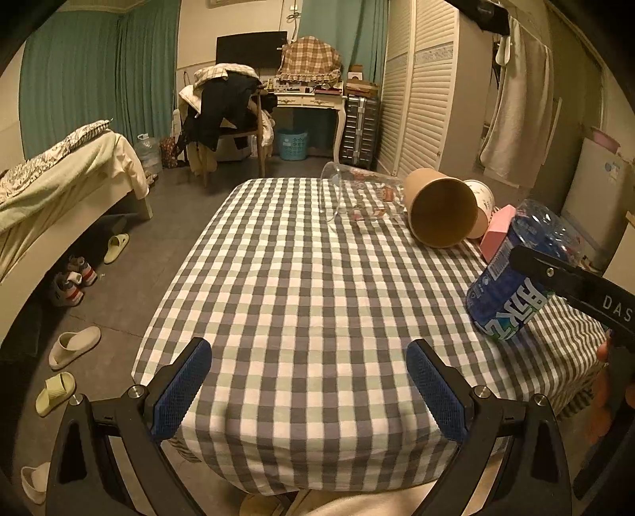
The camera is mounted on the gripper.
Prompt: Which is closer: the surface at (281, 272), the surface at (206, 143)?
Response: the surface at (281, 272)

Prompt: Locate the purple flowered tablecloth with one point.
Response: purple flowered tablecloth not visible

